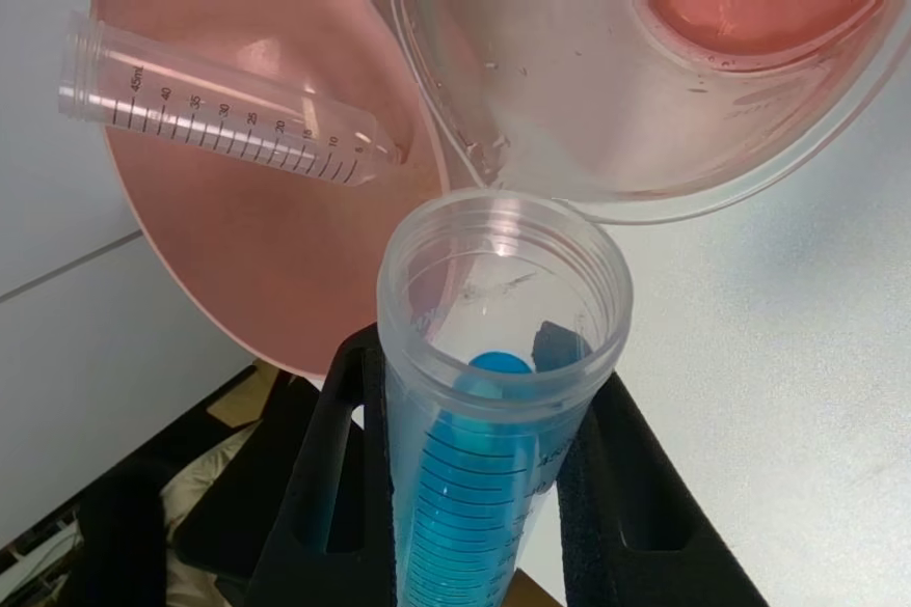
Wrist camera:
Based on the image, is the emptied graduated tube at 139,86 more than 5 cm across? no
As seen in the frame, should the pink bowl at 268,237 be carried up or down to reach the emptied graduated tube? up
